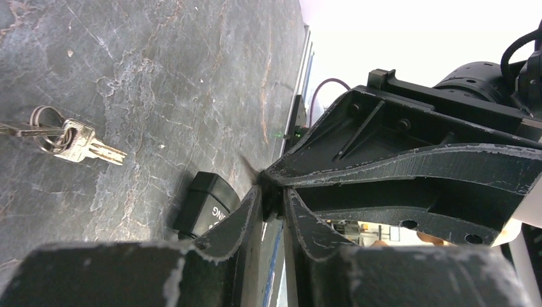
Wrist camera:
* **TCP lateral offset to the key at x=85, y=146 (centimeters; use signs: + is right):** -9.0
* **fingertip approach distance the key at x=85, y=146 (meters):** 0.008
